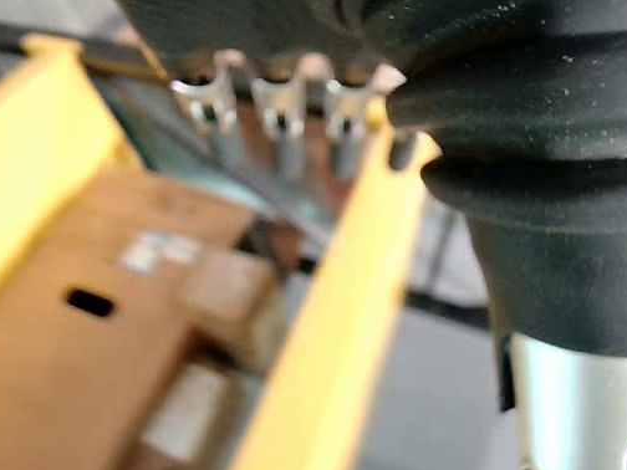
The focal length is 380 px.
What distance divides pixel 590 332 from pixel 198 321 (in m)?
0.395

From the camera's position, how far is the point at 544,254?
0.074 meters

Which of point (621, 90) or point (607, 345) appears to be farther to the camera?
point (607, 345)

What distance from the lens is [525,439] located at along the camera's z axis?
10.7cm

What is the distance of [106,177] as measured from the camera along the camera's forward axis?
1.806 ft

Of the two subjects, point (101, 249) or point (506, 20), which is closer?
point (506, 20)

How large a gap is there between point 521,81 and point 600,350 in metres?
0.057

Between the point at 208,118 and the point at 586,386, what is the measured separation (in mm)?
169

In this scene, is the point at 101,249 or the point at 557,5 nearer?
the point at 557,5

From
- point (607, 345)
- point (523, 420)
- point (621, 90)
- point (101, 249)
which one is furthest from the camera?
point (101, 249)

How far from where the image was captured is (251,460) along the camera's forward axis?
22.1 cm

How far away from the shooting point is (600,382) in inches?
3.22

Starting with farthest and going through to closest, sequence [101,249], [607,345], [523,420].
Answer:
[101,249] > [523,420] > [607,345]

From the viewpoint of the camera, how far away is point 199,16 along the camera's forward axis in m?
0.102

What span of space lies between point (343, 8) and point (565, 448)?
0.117 metres

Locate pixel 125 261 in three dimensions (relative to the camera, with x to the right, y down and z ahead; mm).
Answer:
(-241, 34, 472)

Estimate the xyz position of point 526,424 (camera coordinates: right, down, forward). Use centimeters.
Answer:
(5.8, 5.1, 10.3)

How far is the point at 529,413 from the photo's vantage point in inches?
3.97

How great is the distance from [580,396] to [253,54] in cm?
11.8

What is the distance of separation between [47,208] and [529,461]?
0.592 meters

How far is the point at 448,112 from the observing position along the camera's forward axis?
69mm

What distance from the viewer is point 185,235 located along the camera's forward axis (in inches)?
19.08

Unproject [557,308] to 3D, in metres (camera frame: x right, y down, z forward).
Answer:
(0.050, 0.015, 0.079)
